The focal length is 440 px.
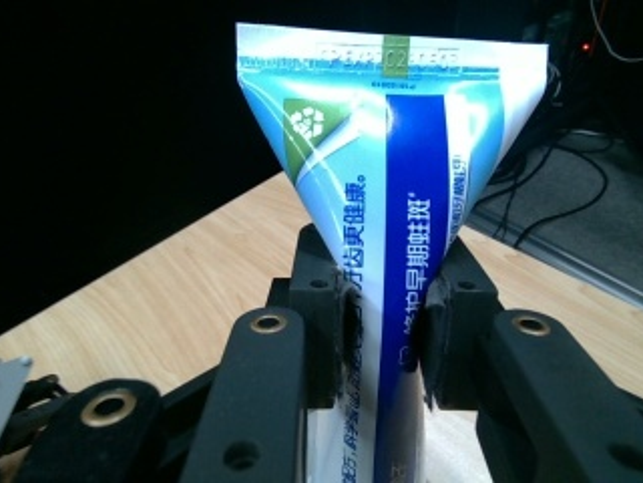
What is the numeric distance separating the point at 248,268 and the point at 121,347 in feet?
0.48

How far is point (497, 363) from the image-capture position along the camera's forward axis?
0.227 feet

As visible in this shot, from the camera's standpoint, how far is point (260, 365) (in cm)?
6.3

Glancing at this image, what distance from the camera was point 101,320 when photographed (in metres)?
0.46

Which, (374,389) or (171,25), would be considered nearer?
(374,389)

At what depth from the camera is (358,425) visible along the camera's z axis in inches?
3.75

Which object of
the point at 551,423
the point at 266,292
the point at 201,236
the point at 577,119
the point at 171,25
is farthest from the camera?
the point at 577,119

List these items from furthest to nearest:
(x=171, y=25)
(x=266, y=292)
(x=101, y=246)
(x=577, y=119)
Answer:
(x=577, y=119)
(x=101, y=246)
(x=171, y=25)
(x=266, y=292)

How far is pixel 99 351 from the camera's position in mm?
431

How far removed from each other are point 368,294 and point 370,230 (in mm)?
13

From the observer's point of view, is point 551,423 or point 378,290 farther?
point 378,290

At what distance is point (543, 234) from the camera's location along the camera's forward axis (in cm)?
136.6

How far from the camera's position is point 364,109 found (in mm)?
77

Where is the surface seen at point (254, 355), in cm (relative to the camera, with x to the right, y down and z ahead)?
(-1.0, 1.7, 6.6)

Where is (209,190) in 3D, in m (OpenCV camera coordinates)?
(-0.240, -0.111, 0.951)

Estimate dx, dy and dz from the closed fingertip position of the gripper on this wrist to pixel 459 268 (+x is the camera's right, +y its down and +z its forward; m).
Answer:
(0.013, -0.003, -0.029)

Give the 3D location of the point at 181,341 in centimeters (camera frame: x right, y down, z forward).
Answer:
(-13.4, 9.5, 42.3)

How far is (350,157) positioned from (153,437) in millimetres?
54

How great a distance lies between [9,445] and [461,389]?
0.34m

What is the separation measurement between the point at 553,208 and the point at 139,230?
1.28 m

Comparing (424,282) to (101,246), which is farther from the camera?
(101,246)

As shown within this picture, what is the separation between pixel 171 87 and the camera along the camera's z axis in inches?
32.09

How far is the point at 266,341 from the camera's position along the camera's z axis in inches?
2.73

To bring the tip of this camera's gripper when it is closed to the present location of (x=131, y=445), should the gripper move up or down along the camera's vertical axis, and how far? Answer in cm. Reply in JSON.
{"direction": "down", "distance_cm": 1.6}

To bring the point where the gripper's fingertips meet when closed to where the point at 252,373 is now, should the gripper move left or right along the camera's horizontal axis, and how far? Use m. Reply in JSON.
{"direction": "left", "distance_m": 0.023}

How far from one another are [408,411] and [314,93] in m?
0.07

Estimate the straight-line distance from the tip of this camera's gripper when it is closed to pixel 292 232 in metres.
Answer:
0.41
